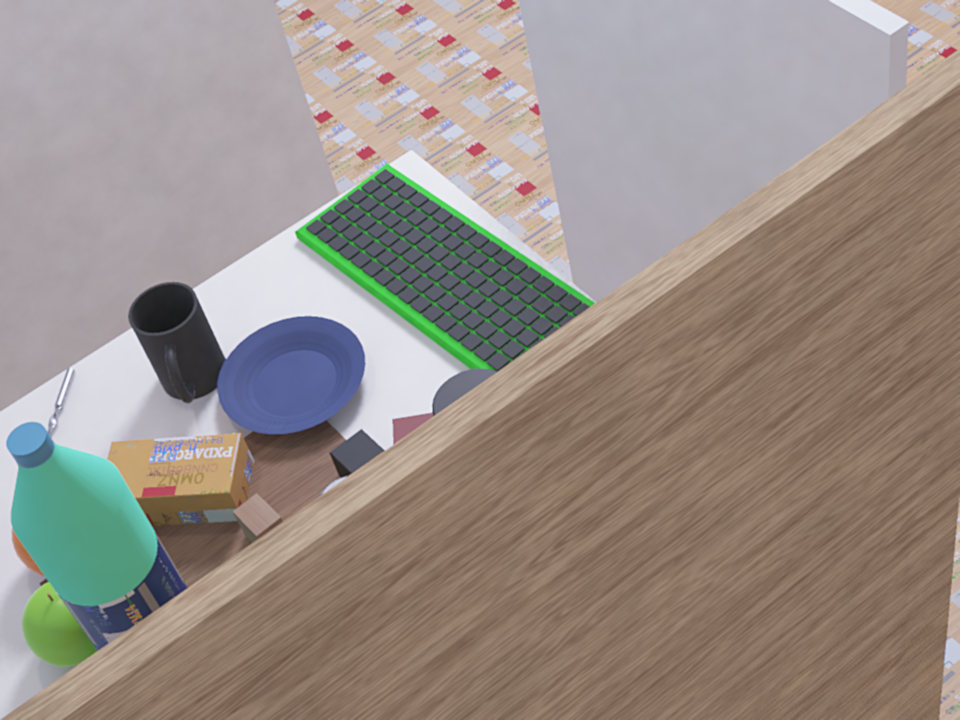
the spot at pixel x=108, y=534 vs the spot at pixel x=443, y=145 closest:
The spot at pixel x=108, y=534
the plate located at x=291, y=374 distance from lens:
154 cm
the mug located at x=181, y=348 to the box located at x=186, y=476 straight line:
13 cm
